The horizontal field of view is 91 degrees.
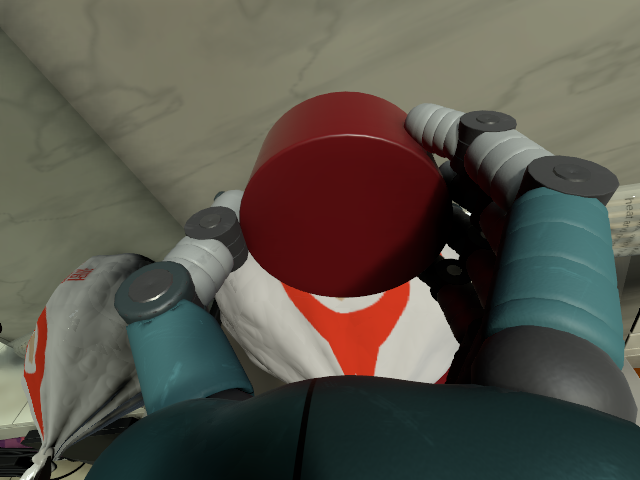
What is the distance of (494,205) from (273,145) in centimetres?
8.0

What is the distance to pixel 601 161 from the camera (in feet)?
0.783

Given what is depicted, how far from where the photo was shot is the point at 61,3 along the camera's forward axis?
0.188 meters

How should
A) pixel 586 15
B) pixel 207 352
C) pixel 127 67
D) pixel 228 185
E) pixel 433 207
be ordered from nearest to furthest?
pixel 207 352 → pixel 433 207 → pixel 586 15 → pixel 127 67 → pixel 228 185

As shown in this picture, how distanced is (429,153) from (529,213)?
0.060 meters

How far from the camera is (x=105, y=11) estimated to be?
7.46 inches

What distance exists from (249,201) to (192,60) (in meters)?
0.146

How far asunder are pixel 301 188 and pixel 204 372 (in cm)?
6.8

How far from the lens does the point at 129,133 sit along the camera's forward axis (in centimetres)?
24.3

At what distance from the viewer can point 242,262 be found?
0.131 m

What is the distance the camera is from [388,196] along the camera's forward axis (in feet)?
0.380

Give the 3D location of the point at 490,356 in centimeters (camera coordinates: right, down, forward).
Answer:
(2.5, 1.7, 4.6)

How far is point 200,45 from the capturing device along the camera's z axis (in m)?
0.199

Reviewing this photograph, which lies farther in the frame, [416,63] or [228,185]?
[228,185]

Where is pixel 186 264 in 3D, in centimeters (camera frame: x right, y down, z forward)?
(-4.5, 0.8, 10.6)

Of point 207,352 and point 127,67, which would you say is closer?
point 207,352

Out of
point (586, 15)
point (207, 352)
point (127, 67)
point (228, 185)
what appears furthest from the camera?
point (228, 185)

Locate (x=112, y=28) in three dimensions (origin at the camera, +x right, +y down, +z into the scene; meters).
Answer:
(-0.130, -0.133, 0.195)

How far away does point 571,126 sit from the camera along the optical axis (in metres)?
0.222

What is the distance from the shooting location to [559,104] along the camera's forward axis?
0.697 feet

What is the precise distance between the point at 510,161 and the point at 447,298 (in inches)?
2.80

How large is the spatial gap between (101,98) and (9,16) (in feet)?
0.196

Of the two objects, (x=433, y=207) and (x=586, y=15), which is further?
(x=586, y=15)
